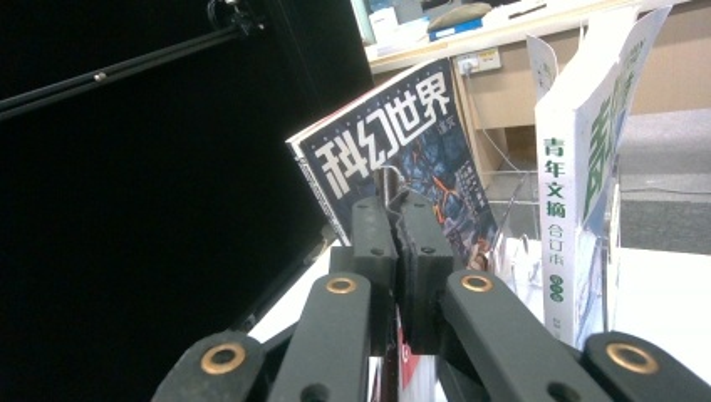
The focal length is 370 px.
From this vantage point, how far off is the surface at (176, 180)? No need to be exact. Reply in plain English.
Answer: The surface at (176, 180) sits about 109cm away.
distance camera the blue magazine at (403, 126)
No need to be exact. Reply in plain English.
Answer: Estimated at 32cm.
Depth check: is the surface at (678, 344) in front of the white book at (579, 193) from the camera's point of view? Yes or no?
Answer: no
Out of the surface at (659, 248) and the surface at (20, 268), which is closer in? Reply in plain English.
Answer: Going with the surface at (20, 268).
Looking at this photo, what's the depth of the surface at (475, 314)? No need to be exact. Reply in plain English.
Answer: I'd say 6cm.
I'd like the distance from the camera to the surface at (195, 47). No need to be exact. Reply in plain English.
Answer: 111cm.
